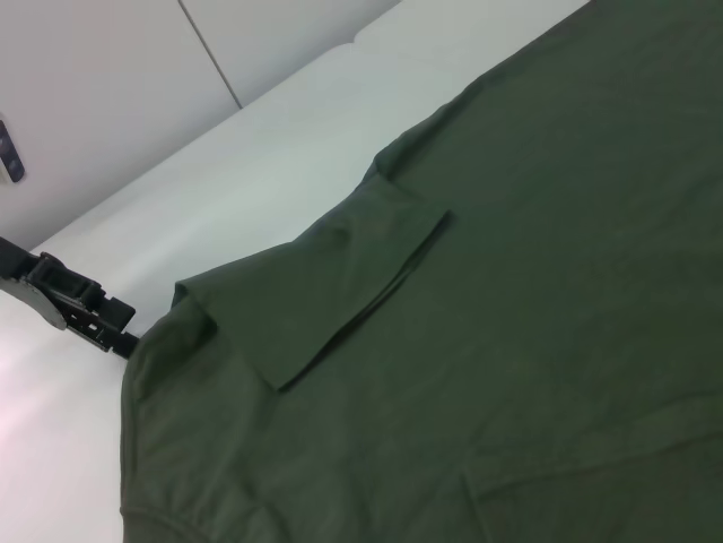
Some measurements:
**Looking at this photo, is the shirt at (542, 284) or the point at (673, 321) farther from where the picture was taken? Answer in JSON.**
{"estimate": "shirt at (542, 284)"}

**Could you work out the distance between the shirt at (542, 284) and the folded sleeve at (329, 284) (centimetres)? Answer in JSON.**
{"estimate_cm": 16.0}

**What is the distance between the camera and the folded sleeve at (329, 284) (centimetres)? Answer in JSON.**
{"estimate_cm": 50.6}

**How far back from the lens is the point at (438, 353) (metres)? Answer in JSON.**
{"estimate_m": 0.415}

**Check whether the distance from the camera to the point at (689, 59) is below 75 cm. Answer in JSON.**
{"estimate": true}

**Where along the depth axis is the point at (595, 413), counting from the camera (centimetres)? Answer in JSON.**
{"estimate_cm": 34.2}

